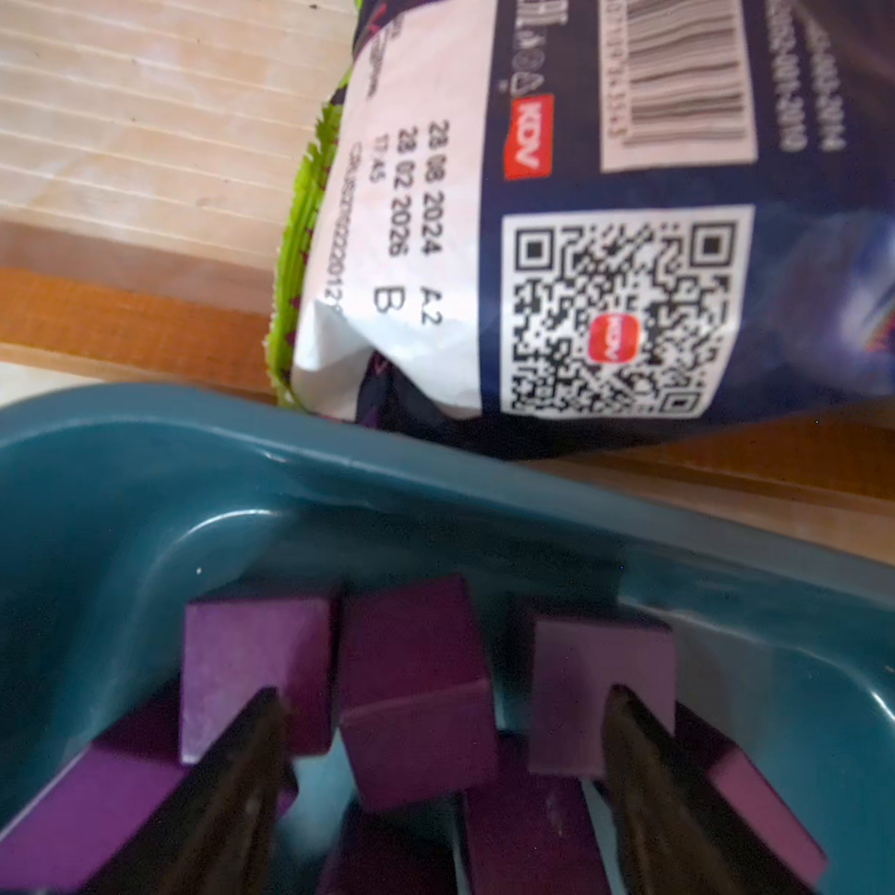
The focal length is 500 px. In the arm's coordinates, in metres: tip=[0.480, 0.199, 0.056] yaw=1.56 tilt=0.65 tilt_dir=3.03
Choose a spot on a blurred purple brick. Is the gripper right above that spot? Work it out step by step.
Blurred purple brick: pixel (416, 681)
Spot straight below the gripper: (440, 716)
Error right in the image ≈ -0.005 m
Error up in the image ≈ 0.007 m
Image right, in the arm's axes = (cos(yaw), sin(yaw)) = (cos(1.56), sin(1.56)) = (0.011, 1.000)
Image up, in the arm's axes = (-sin(yaw), cos(yaw)) = (-1.000, 0.011)
Move = error right × image right + error up × image up = -0.005 × (0.011, 1.000) + 0.007 × (-1.000, 0.011) = (-0.007, -0.005) m
New position = tip + move = (0.480, 0.199) + (-0.007, -0.005) = (0.473, 0.194) m
Length of the move = √((-0.007)² + (-0.005)²) = 0.009 m
Lined up (within 0.02 m)? 0.009 < 0.02, so yes
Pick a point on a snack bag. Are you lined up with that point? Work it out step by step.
Snack bag: pixel (647, 232)
Spot straight below the gripper: (440, 716)
Error right in the image ≈ 0.025 m
Error up in the image ≈ 0.069 m
Image right, in the arm's axes = (cos(yaw), sin(yaw)) = (cos(1.56), sin(1.56)) = (0.011, 1.000)
Image up, in the arm's axes = (-sin(yaw), cos(yaw)) = (-1.000, 0.011)
Move = error right × image right + error up × image up = 0.025 × (0.011, 1.000) + 0.069 × (-1.000, 0.011) = (-0.069, 0.026) m
New position = tip + move = (0.480, 0.199) + (-0.069, 0.026) = (0.411, 0.225) m
Length of the move = √((-0.069)² + 0.026²) = 0.074 m
Lined up (within 0.02 m)? 0.074 ≥ 0.02, so no
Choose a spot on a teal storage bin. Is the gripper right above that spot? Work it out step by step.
Teal storage bin: pixel (28, 504)
Spot straight below the gripper: (440, 716)
Error right in the image ≈ -0.067 m
Error up in the image ≈ 0.035 m
Image right, in the arm's axes = (cos(yaw), sin(yaw)) = (cos(1.56), sin(1.56)) = (0.011, 1.000)
Image up, in the arm's axes = (-sin(yaw), cos(yaw)) = (-1.000, 0.011)
Move = error right × image right + error up × image up = -0.067 × (0.011, 1.000) + 0.035 × (-1.000, 0.011) = (-0.036, -0.067) m
New position = tip + move = (0.480, 0.199) + (-0.036, -0.067) = (0.444, 0.132) m
Length of the move = √((-0.036)² + (-0.067)²) = 0.076 m
Lined up (within 0.02 m)? 0.076 ≥ 0.02, so no
